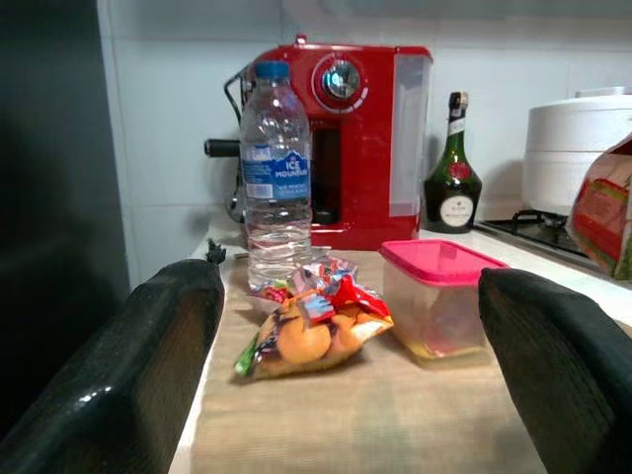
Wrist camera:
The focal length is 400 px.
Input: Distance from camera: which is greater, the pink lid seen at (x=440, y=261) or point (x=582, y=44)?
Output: point (x=582, y=44)
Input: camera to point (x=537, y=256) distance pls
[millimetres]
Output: approximately 549 millimetres
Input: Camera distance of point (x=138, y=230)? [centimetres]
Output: approximately 72 centimetres
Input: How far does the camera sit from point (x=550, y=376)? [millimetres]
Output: approximately 71 millimetres
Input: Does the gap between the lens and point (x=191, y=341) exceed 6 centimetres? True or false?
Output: true
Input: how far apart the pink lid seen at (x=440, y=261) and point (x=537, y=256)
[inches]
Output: approximately 14 inches
